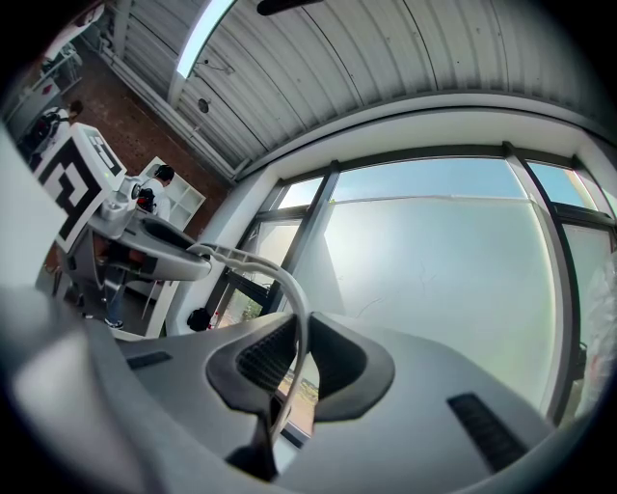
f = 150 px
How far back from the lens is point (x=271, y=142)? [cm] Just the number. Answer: 182.7
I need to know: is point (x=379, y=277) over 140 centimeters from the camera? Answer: Nope
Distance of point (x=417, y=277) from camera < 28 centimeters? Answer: Nope
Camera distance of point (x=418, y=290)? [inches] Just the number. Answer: 22.9
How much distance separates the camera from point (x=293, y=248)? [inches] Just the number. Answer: 42.0
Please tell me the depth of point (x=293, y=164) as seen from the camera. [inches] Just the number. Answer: 67.6
